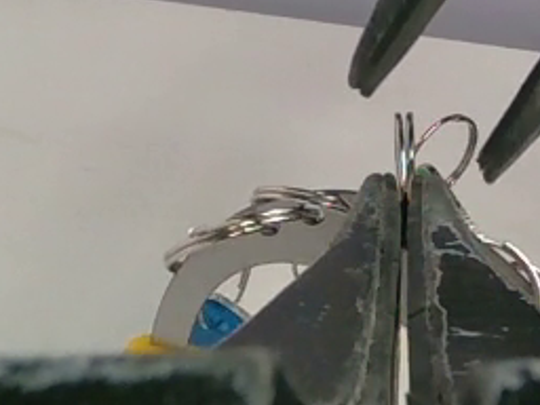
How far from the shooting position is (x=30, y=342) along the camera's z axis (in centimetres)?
59.5

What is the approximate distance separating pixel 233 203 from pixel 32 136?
7.46 inches

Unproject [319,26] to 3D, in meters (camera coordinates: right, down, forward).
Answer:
(0.046, -0.163, 0.835)

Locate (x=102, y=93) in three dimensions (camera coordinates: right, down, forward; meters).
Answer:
(-0.137, -0.093, 0.789)

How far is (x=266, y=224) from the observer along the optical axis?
15.5 centimetres

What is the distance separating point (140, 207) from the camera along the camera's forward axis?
0.677m

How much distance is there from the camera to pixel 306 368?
0.077 metres

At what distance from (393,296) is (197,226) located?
1.834 feet

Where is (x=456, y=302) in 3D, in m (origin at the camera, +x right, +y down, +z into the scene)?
(0.019, 0.010, 0.092)

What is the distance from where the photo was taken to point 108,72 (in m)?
0.811

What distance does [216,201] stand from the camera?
2.206ft

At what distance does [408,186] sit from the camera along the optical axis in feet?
0.455

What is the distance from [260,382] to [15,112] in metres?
0.775

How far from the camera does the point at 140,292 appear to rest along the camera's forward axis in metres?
0.615

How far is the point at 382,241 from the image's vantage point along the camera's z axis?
11.2cm
